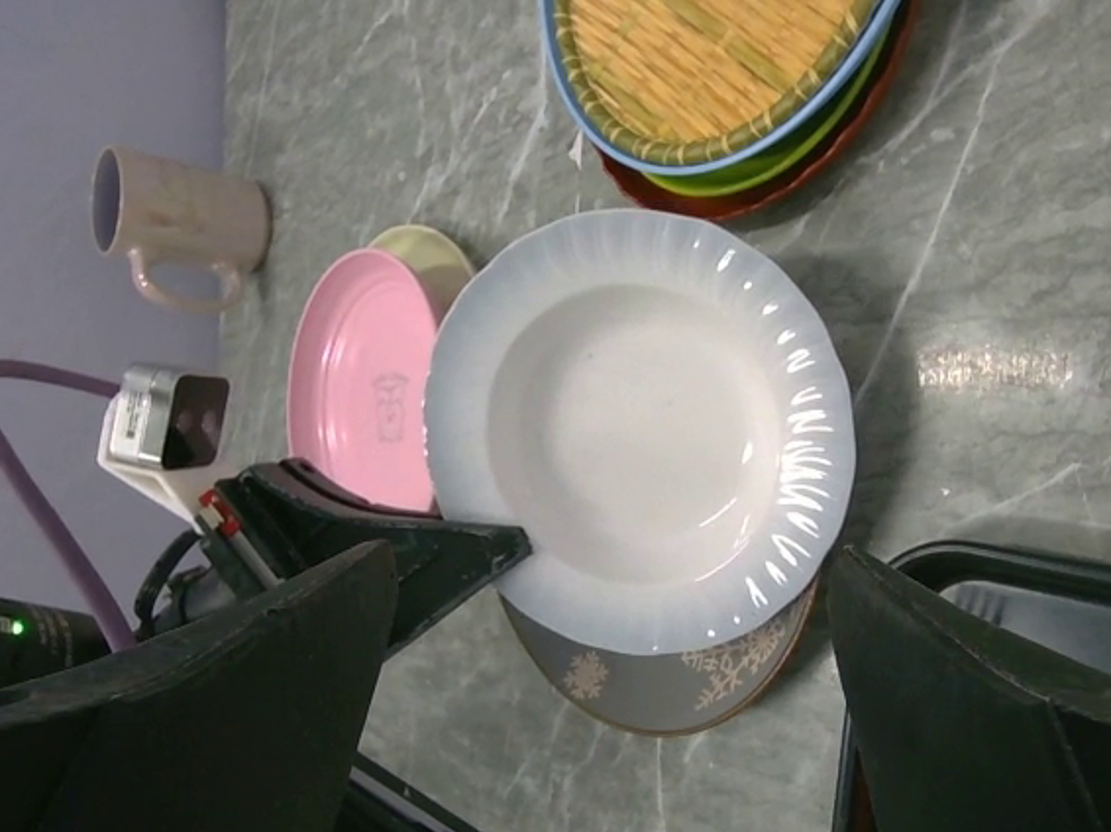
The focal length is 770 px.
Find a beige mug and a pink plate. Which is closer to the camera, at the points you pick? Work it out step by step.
Beige mug: at (158, 210), depth ≈ 60.6 cm
Pink plate: at (368, 328), depth ≈ 50.7 cm
Comparison: 50.7 < 60.6
Closer to the camera: pink plate
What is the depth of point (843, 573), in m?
0.137
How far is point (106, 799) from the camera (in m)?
0.070
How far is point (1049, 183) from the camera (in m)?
0.268
